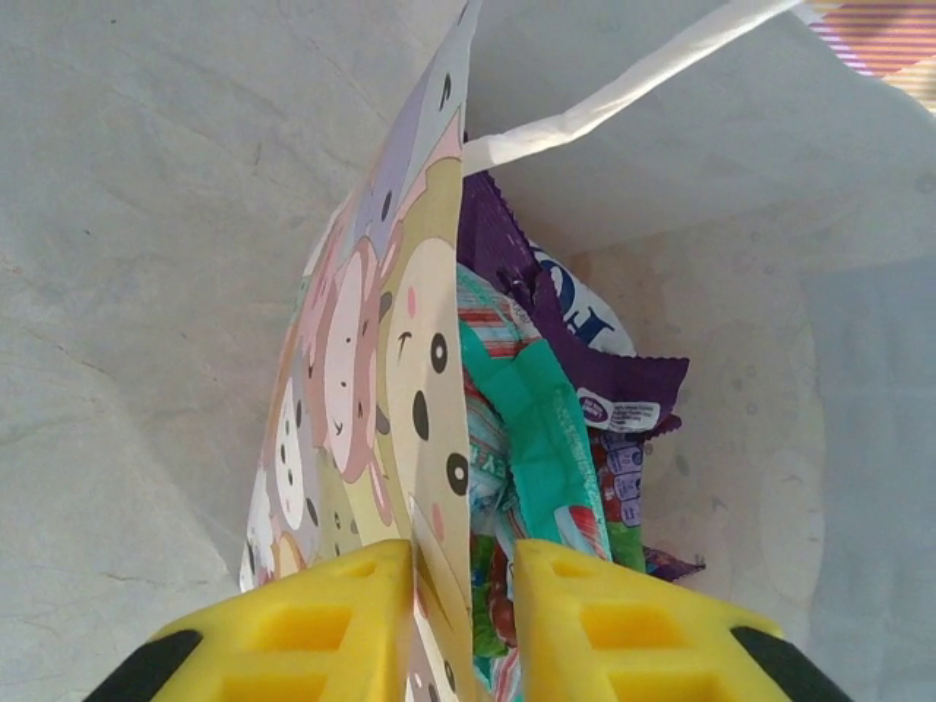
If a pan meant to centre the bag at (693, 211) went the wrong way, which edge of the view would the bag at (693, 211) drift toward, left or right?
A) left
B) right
B) right
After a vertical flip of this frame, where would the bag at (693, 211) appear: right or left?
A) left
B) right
B) right
